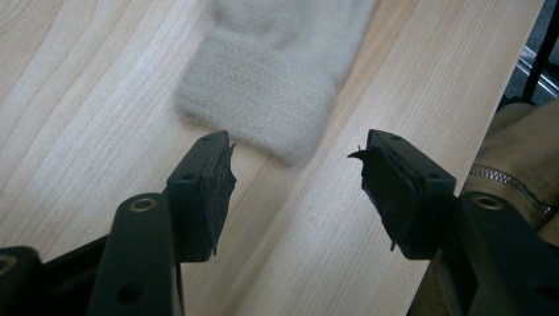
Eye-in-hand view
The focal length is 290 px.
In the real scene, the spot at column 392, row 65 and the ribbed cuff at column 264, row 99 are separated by 9.2 cm, point to point.
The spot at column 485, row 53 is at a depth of 19.6 cm.
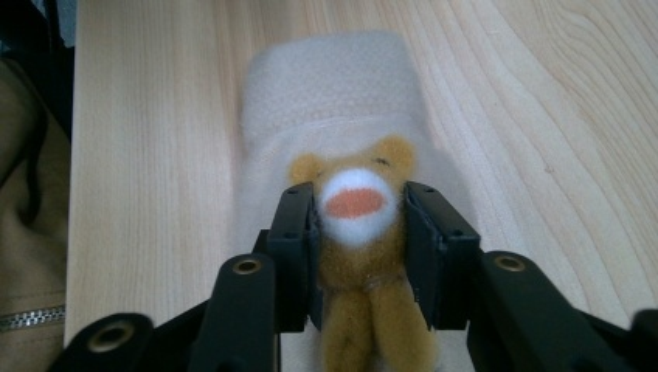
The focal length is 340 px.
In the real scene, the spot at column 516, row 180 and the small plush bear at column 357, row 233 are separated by 10.4 cm, point to point.
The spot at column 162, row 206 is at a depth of 16.2 cm.
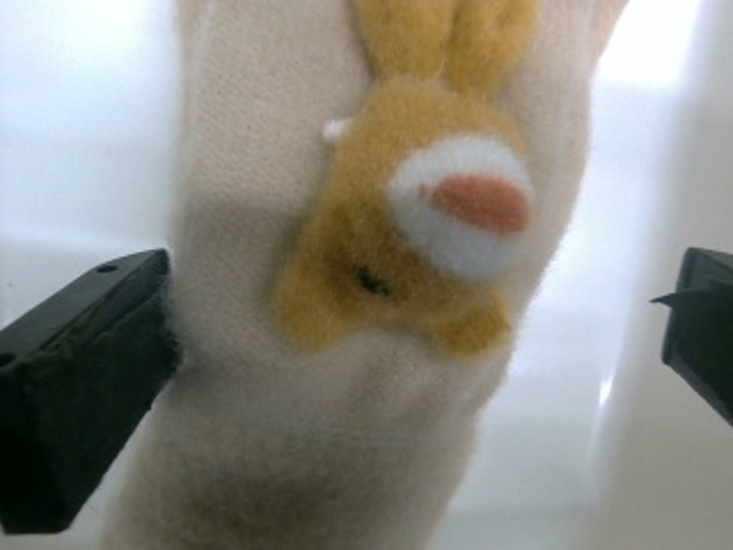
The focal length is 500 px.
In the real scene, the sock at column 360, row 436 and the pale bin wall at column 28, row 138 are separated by 9.2 cm, point to point.
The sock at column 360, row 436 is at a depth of 9.2 cm.
